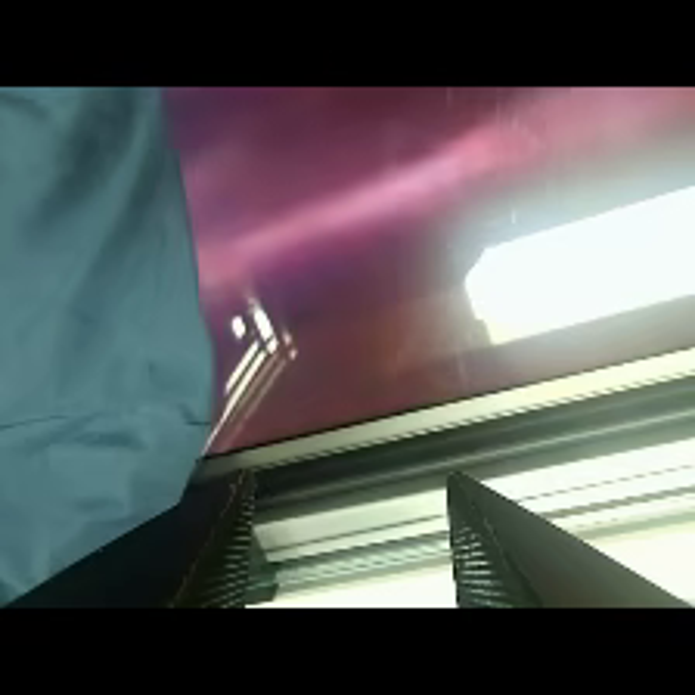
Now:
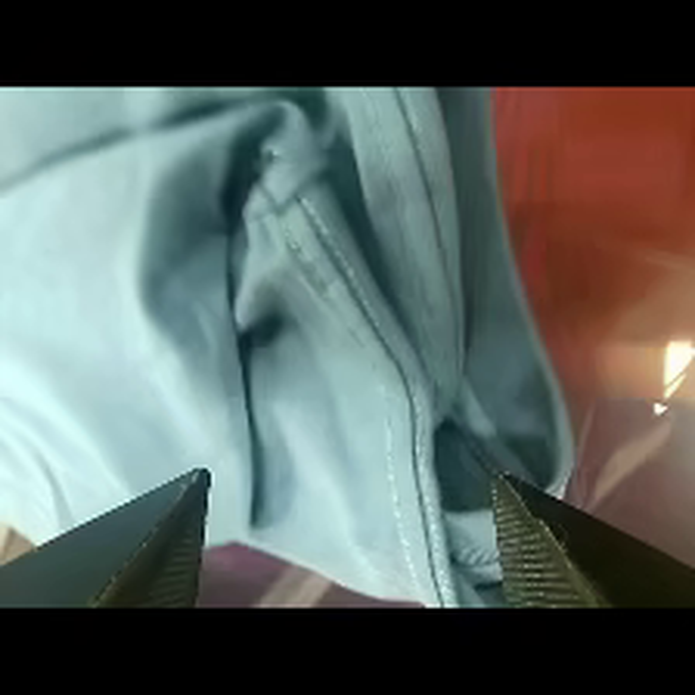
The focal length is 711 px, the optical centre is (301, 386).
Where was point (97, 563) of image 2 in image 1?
on the gripper
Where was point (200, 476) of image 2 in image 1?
on the gripper
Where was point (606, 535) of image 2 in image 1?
on the gripper
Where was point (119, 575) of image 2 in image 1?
on the gripper
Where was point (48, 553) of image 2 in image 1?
on the gripper
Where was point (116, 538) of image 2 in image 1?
on the gripper
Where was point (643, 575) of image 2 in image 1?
on the gripper
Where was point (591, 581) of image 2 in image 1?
on the gripper
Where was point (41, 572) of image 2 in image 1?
on the gripper
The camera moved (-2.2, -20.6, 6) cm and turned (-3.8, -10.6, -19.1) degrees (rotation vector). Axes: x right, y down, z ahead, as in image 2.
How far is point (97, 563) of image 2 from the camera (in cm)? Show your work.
In image 1: it moves with the camera, so can't triangulate
Estimated depth ≈ 11.3 cm
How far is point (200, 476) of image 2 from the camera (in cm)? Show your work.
In image 1: it moves with the camera, so can't triangulate
Estimated depth ≈ 16.1 cm
